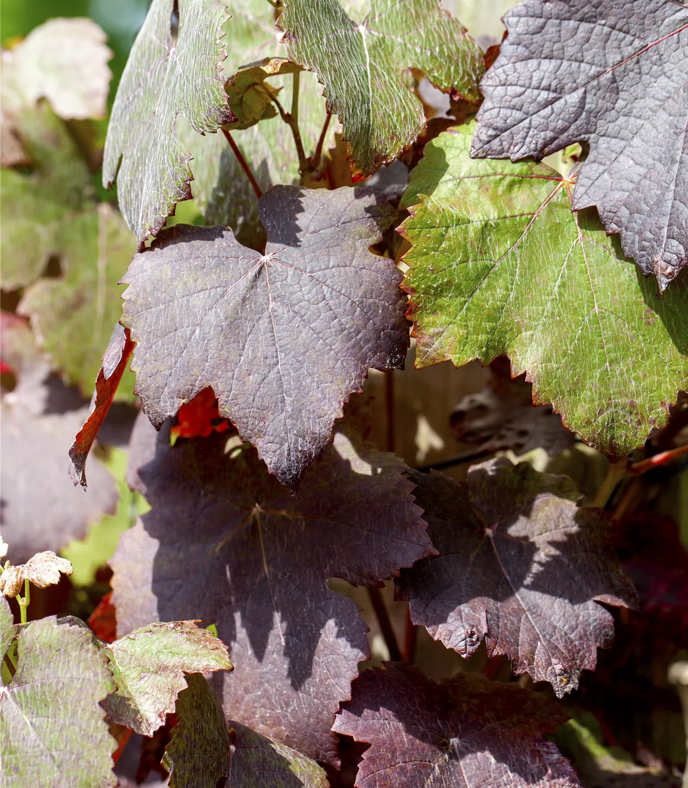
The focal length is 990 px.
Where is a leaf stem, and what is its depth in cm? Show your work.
Pixel: (242, 163)
Edges: (224, 128), (261, 196)
Apparent size = sqrt((261 - 224)^2 + (196 - 128)^2) = 77 px
True size ≈ 2.7 cm
Distance from the camera = focal length * true size / apparent size = 990 * 2.7 / 77 = 34.7 cm
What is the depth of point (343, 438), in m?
0.36
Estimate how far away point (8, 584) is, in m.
0.29
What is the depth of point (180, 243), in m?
0.32
